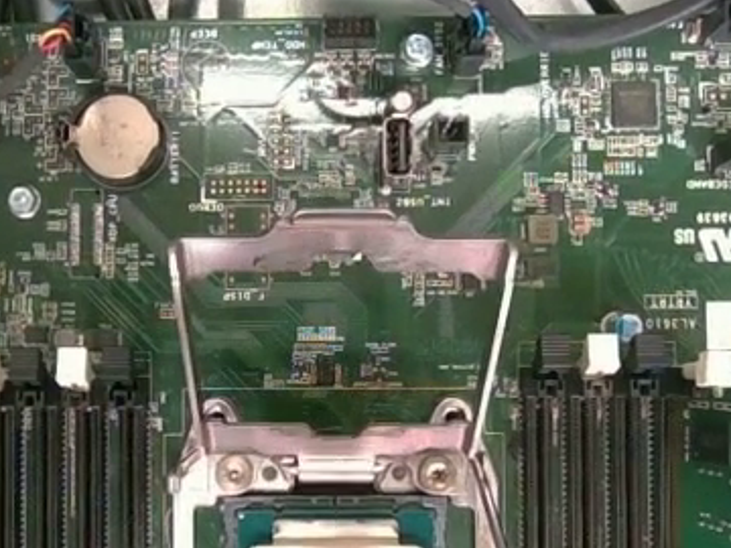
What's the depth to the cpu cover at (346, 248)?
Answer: 189 mm
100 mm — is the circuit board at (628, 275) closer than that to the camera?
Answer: nope
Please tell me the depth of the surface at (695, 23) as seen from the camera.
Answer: 204 mm
